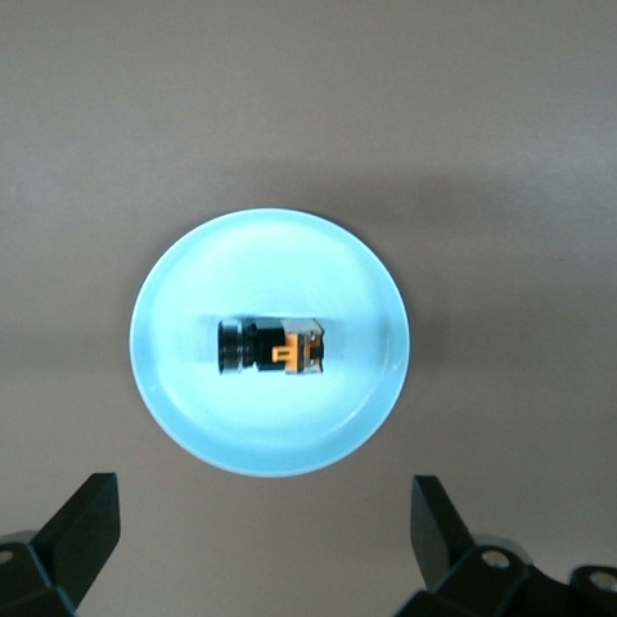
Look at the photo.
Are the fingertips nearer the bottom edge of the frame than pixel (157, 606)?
no
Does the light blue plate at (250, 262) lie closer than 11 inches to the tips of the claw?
yes
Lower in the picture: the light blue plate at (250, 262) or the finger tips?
the finger tips
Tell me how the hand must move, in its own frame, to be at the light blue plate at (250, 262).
0.8 inches left, 3.2 inches up, 6.7 inches forward
